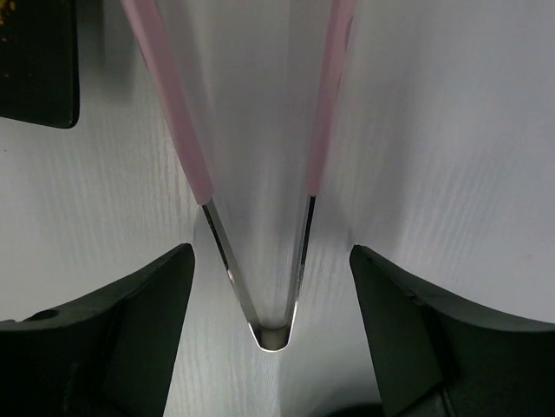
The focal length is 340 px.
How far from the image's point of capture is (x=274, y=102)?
0.128 meters

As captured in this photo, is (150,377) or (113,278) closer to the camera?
(150,377)

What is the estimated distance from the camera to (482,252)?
0.150m

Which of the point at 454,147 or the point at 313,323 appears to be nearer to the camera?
the point at 454,147

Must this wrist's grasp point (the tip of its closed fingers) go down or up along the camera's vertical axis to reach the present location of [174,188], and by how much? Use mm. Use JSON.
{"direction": "up", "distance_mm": 29}

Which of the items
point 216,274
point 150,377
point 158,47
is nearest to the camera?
point 150,377

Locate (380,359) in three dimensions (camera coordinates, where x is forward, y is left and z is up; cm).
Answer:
(11.4, -3.4, -5.0)

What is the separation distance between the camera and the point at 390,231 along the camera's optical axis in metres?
0.147

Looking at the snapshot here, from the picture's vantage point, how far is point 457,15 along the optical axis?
0.114 m

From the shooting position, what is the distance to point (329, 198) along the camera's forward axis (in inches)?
5.60

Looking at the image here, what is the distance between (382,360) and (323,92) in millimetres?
96

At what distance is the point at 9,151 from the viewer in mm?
139

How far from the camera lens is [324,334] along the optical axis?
172mm

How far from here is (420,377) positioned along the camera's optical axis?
0.272 ft

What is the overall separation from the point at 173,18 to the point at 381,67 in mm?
76

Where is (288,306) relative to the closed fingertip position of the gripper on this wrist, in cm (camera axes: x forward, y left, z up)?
(1.6, -0.7, -2.7)

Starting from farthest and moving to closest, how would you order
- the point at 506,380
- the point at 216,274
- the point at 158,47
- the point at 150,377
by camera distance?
the point at 216,274 → the point at 158,47 → the point at 150,377 → the point at 506,380

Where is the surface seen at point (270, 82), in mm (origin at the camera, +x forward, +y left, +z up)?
(125, 3, 47)

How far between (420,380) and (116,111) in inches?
5.35

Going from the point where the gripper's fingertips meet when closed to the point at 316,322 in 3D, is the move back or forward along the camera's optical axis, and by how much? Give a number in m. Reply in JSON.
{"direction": "forward", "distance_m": 0.020}

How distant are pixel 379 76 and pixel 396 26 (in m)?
0.017

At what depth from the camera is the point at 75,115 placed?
112mm

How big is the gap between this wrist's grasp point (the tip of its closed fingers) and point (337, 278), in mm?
33

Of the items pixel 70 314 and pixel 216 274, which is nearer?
pixel 70 314

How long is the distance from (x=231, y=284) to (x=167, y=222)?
0.137ft

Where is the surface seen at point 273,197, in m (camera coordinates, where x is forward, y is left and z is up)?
(0.143, 0.002, 0.006)

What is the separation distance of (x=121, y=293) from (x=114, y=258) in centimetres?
7.6
